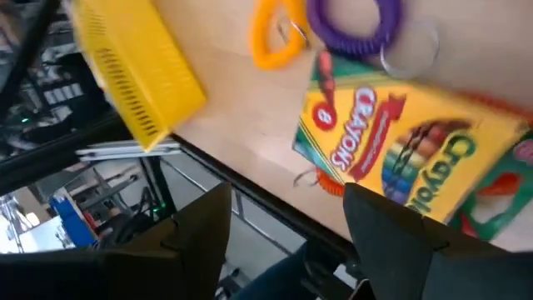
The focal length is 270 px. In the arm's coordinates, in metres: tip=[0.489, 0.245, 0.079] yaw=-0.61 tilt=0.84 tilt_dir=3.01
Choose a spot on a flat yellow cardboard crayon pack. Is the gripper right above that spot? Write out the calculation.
Flat yellow cardboard crayon pack: at (400, 150)
Going straight down, the gripper lands at: (369, 128)
Error right in the picture ~ 0.018 m
Error up in the picture ~ -0.003 m
Picture right, in the arm's axes = (cos(yaw), sin(yaw)) = (cos(-0.61), sin(-0.61)) = (0.820, -0.573)
Picture up, in the arm's axes = (-sin(yaw), cos(yaw)) = (0.573, 0.820)
Move = error right * picture right + error up * picture up = 0.018 * (0.820, -0.573) + (-0.003) * (0.573, 0.820) = (0.013, -0.013) m
Goal = tip + move = (0.489, 0.245) + (0.013, -0.013) = (0.502, 0.232) m
Distance to move = sqrt(0.013**2 + (-0.013)**2) = 0.018 m
Lined up (within 0.02 m)? 0.018 < 0.02, so yes
